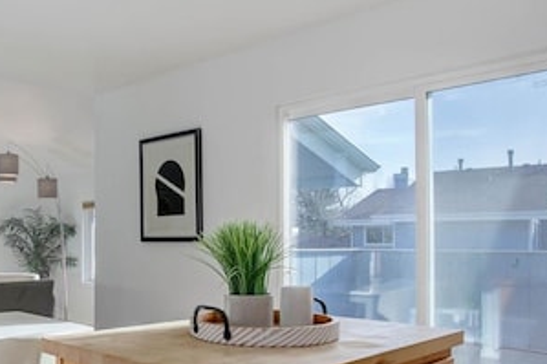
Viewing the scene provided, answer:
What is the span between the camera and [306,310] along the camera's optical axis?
4.77 ft

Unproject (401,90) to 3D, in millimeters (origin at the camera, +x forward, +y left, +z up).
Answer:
(3272, -623, 456)

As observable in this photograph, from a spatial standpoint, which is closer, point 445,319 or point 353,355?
point 353,355

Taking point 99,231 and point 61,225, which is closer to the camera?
point 99,231

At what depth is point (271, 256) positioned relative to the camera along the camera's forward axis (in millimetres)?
1478

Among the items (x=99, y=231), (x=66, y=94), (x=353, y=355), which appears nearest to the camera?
(x=353, y=355)

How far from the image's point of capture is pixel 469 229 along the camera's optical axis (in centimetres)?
305

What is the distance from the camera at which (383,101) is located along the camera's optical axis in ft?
11.0

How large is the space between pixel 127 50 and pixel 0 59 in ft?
2.91

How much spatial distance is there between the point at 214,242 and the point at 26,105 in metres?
5.89

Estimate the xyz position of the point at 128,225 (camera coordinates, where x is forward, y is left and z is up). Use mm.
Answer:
(4527, 1154, -346)

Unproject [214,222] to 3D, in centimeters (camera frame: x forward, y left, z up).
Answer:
(395, 41, -27)

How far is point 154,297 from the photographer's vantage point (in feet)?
14.0

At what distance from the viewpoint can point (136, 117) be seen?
4545mm

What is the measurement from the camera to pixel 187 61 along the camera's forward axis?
410 centimetres

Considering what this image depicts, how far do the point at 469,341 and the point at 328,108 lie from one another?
1.44 meters

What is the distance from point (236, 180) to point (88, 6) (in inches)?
56.1

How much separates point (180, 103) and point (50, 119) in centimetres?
333

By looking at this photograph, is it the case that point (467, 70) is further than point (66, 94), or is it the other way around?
point (66, 94)

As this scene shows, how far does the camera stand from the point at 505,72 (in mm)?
2984

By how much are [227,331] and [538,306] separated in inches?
77.2

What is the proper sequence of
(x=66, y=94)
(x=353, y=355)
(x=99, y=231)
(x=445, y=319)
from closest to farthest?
(x=353, y=355)
(x=445, y=319)
(x=99, y=231)
(x=66, y=94)

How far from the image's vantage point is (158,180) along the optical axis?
4.31 meters
